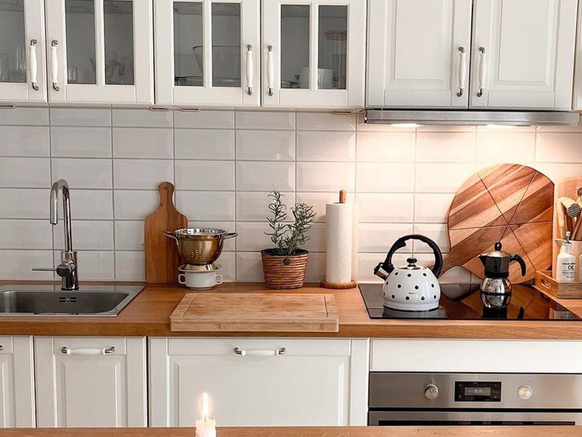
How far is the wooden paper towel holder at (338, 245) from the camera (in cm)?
266.0
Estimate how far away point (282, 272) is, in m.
2.605
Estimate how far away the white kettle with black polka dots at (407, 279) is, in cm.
233.6
